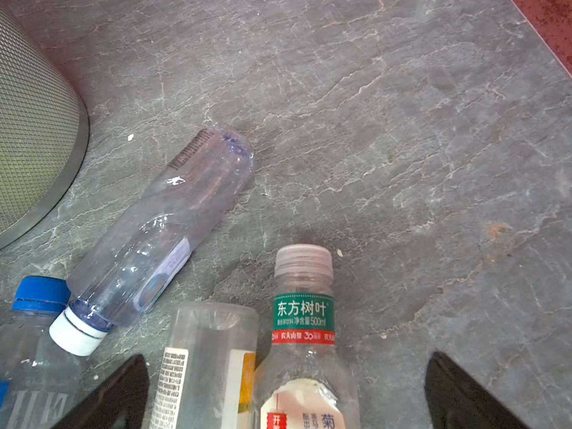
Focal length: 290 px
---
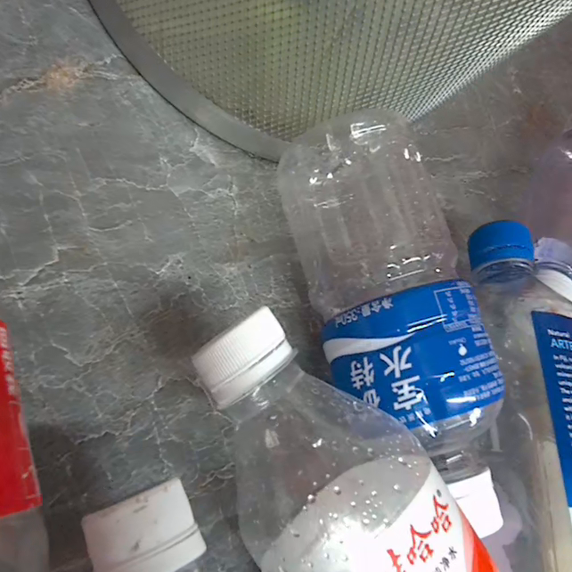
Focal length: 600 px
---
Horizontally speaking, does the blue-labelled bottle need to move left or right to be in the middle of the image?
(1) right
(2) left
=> (2)
